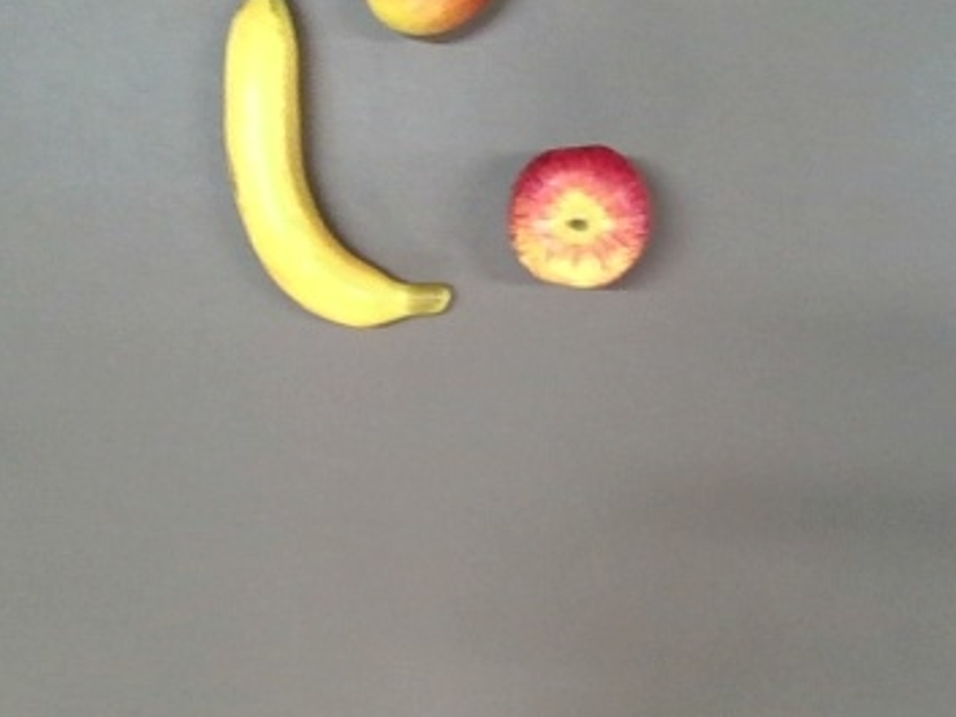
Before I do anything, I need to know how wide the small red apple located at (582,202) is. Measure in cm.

My estimate is 7.1 cm.

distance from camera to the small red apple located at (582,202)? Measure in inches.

I'd say 20.7 in.

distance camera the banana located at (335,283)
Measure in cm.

Its depth is about 57.2 cm.

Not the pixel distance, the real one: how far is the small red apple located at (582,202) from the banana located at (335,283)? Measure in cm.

It's about 14.4 cm.

